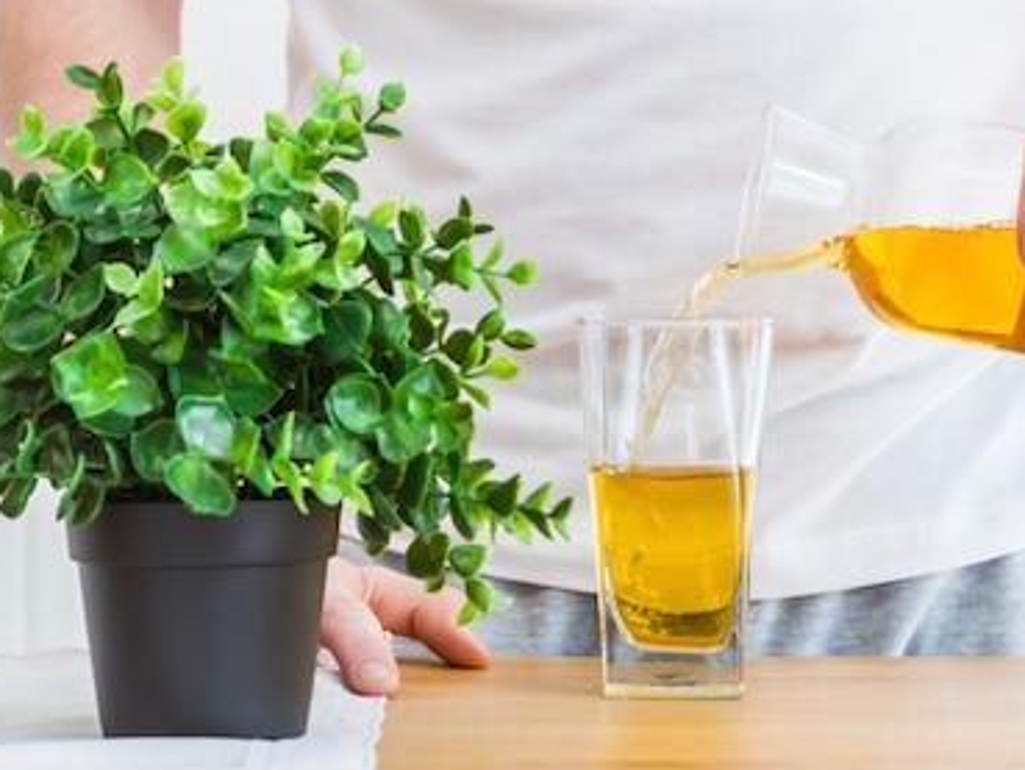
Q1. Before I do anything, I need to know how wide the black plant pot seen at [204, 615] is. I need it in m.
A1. 0.09

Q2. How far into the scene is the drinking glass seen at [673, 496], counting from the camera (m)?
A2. 1.52

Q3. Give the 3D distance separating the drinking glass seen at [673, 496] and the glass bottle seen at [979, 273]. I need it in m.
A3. 0.15

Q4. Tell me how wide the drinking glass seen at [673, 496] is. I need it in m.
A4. 0.06

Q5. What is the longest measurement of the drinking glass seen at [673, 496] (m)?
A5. 0.15

